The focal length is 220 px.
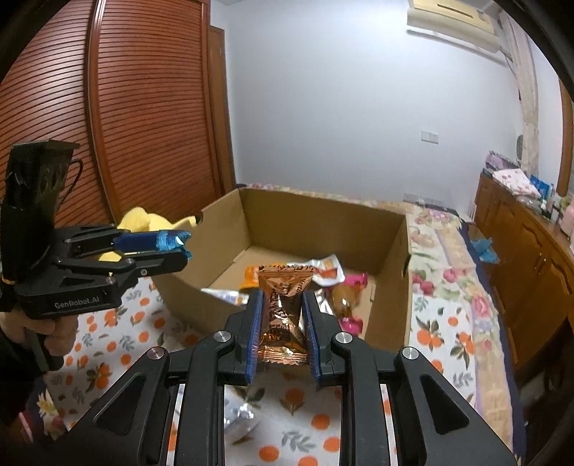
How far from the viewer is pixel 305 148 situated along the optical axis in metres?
1.951

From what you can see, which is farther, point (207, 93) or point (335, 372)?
point (207, 93)

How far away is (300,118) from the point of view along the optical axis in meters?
1.808

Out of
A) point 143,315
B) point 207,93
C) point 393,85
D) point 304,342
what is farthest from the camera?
point 393,85

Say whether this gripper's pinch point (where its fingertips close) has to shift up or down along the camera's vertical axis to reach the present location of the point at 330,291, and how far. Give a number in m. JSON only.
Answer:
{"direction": "down", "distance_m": 0.043}

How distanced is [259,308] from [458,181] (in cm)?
221.9

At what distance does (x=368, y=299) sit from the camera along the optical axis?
0.316 metres

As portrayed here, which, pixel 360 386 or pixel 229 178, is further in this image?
pixel 229 178

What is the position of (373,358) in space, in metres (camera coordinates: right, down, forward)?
(0.031, 0.041, 0.062)

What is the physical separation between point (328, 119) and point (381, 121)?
0.469 metres

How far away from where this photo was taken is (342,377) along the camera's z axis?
63 mm

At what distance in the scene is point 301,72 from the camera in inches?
61.06

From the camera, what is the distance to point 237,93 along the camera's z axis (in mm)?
1856

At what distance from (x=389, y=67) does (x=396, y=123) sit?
0.516 metres

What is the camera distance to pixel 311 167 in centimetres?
203.4

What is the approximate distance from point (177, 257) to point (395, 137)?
6.483 feet

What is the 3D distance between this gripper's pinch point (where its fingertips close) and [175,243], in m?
0.099

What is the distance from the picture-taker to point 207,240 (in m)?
0.347

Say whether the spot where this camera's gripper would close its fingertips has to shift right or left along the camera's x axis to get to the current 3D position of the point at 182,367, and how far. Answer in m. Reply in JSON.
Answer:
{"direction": "left", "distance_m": 0.036}

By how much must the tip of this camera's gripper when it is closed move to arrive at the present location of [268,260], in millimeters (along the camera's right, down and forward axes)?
(-25, 7, 284)

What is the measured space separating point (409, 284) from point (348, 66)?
196.5cm

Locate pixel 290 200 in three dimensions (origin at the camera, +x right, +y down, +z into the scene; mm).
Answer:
(16, -63, 371)

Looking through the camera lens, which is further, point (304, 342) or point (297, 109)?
point (297, 109)

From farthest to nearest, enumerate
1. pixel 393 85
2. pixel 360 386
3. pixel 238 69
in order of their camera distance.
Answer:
pixel 238 69
pixel 393 85
pixel 360 386

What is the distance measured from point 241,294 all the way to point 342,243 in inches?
7.35

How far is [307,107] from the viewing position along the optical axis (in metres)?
1.722

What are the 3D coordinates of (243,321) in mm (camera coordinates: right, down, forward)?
(-16, 36, 88)
